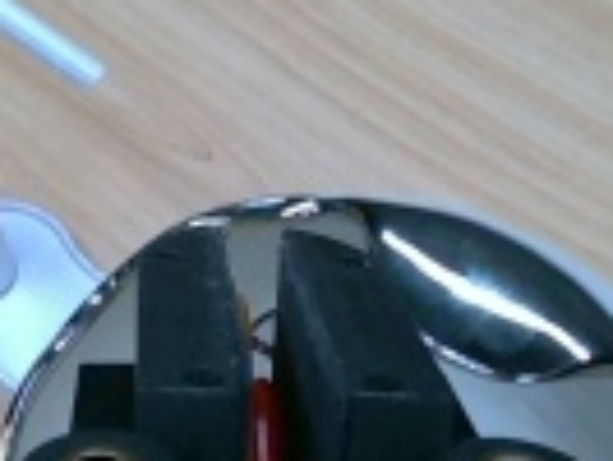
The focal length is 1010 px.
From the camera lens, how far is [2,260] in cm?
28.4

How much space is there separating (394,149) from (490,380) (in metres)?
0.192

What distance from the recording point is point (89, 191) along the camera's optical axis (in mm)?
335

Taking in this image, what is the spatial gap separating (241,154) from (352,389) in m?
0.271

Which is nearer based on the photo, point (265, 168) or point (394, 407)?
point (394, 407)

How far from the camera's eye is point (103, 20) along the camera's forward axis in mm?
387

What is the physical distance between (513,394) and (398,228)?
0.034m

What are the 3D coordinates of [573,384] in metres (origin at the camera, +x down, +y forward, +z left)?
(0.024, 0.162, -0.041)

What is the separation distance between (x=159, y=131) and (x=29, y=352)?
0.102 metres

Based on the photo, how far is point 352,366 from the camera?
0.268 feet

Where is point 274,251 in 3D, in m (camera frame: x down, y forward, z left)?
(0.004, 0.193, 0.007)

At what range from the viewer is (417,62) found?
373mm

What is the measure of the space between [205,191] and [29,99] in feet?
0.265

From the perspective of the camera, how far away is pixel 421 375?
0.265 feet

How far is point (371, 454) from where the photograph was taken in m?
0.078

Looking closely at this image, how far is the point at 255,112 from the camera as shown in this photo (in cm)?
35.7

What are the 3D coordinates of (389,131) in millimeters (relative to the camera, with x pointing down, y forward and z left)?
(-33, 352, -27)

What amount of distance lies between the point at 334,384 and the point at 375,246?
3.76 inches

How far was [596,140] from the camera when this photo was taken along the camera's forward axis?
1.143 ft
